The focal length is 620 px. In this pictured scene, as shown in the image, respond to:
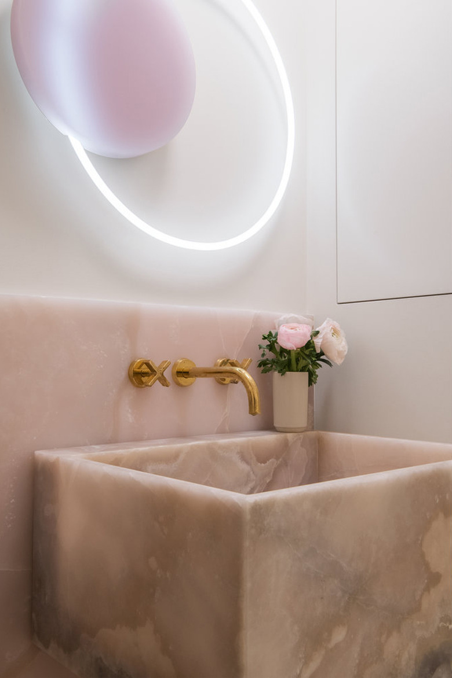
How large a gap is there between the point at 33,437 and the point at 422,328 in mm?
729

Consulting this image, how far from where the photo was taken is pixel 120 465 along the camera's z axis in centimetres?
94

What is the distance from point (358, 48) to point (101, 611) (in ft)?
3.98

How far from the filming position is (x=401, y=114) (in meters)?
1.25

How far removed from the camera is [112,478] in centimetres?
78

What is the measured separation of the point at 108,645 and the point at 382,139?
1.05 m

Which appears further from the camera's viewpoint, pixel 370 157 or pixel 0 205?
pixel 370 157

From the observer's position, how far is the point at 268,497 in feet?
2.04

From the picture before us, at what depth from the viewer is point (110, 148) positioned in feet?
3.46

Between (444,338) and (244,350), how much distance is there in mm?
384

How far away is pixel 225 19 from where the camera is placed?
4.22ft

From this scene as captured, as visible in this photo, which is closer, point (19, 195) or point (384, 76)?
point (19, 195)

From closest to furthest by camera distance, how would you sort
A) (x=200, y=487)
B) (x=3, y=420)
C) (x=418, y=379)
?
(x=200, y=487) → (x=3, y=420) → (x=418, y=379)

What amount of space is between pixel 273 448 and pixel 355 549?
18.4 inches

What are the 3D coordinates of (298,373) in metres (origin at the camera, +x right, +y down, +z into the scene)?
(0.14, 0.07, 1.23)

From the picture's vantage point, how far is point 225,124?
1.29 m

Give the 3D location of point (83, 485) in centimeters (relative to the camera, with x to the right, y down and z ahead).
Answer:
(-19, 19, 82)

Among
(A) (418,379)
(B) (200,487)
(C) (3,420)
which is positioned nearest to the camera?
(B) (200,487)

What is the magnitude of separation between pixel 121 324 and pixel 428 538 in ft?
1.91

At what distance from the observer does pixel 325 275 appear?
1.40 meters

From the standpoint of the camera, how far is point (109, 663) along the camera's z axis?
0.76m

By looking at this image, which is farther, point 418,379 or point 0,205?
point 418,379

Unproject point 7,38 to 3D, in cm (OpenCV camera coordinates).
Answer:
(-34, -47, 97)
